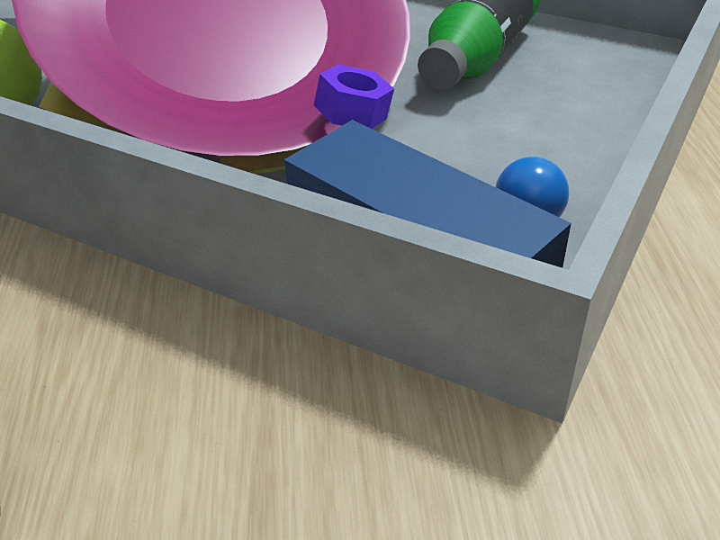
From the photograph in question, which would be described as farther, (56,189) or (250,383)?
(56,189)

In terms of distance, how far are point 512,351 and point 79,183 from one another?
237 mm

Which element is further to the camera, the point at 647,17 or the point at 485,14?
the point at 647,17

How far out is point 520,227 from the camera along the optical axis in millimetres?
386

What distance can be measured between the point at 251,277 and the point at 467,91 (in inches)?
9.69

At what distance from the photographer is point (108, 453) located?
35.3 cm

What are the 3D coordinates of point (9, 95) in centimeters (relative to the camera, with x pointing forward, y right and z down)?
(52.0, -22.2, -11.0)

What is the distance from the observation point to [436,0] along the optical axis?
684 mm

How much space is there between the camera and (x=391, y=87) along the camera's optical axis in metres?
0.480

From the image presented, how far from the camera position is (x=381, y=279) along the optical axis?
35.9 centimetres

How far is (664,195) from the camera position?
48.1cm

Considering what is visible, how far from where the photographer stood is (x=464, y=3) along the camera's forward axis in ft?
1.836

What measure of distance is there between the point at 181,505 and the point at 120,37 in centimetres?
30.8

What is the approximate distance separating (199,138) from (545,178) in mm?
195

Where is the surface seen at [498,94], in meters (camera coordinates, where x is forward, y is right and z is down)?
(0.566, 0.095, -0.120)

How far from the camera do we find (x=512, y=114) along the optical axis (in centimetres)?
54.7

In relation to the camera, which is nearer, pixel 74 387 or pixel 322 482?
pixel 322 482
